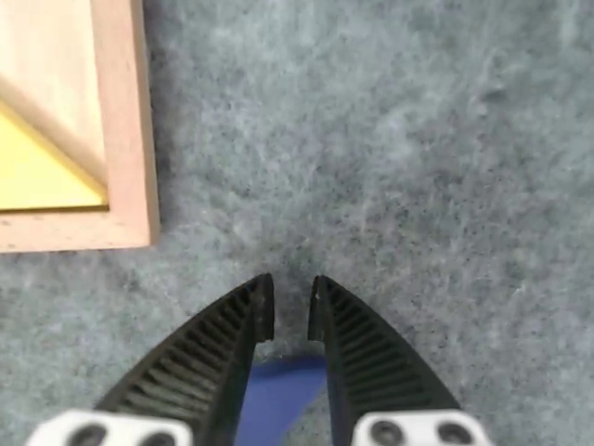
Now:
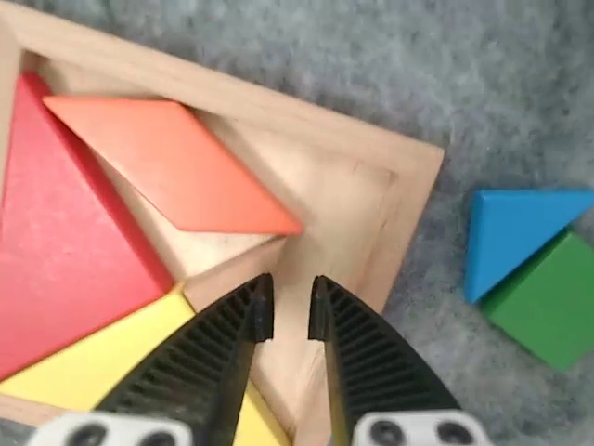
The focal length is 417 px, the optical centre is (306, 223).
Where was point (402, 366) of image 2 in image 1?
on the gripper
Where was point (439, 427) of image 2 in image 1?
on the gripper
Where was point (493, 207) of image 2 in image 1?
out of view
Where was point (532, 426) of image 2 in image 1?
[415, 92]
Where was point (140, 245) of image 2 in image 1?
out of view
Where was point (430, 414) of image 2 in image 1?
on the gripper
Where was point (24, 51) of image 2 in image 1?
out of view
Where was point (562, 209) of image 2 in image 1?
out of view
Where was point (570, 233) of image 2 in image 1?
out of view
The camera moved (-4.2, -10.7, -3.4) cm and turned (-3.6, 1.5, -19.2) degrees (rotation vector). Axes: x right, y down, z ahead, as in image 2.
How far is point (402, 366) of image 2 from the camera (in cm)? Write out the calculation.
In image 1: it moves with the camera, so can't triangulate
Depth by eye ≈ 9.1 cm
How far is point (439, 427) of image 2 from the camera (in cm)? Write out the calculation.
In image 1: it moves with the camera, so can't triangulate
Depth by eye ≈ 7.5 cm
